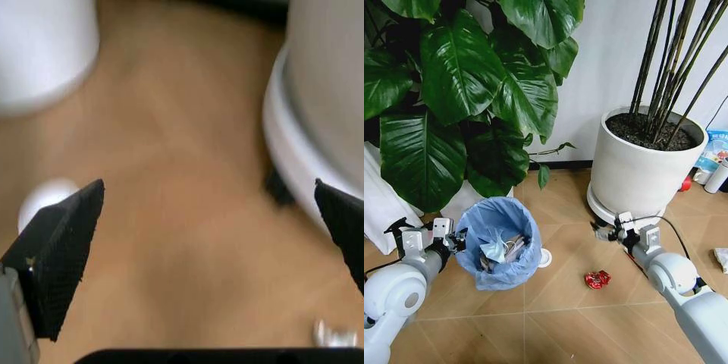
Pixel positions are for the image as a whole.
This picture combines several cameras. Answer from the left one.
[request] What depth does the camera see the floor located at (185, 190) at? Tell me briefly.
[reply] Around 42.4 cm.
[request] Need depth of the spot at (8, 164) from the camera. Tell me briefly.
[reply] Maybe 44.3 cm.
[request] Is the spot at (7, 33) nearer the camera than the spot at (160, 104) is? Write 1 for yes and 0 for no.
[reply] 1
[request] The spot at (177, 66) — depth? Tell me briefly.
[reply] Its depth is about 58.9 cm.
[request] What's the depth of the spot at (127, 246) in this frame? Tell me briefly.
[reply] Maybe 37.5 cm.
[request] For this photo, is the spot at (256, 187) or the spot at (148, 89) closer to the camera? Tell me briefly.
[reply] Should be the spot at (256, 187).
[request] How far would I have to move to get from the spot at (160, 104) to the spot at (256, 187) in a straight line? Tell me briefly.
[reply] Roughly 24.2 cm in a straight line.
